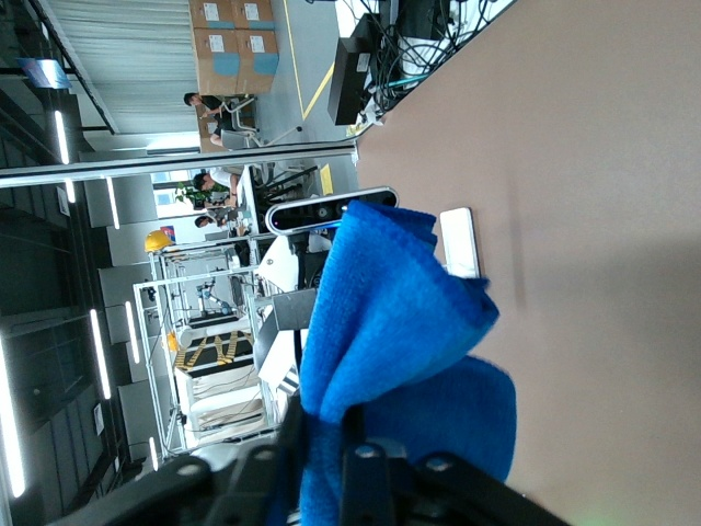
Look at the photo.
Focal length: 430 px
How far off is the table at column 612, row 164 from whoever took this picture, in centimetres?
59.8
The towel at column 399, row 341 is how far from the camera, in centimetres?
13.8
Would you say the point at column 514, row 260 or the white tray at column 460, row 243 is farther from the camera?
white tray at column 460, row 243
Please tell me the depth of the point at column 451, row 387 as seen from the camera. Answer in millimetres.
158
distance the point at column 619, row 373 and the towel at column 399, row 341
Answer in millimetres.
651
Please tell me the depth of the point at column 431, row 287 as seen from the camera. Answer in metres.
0.135
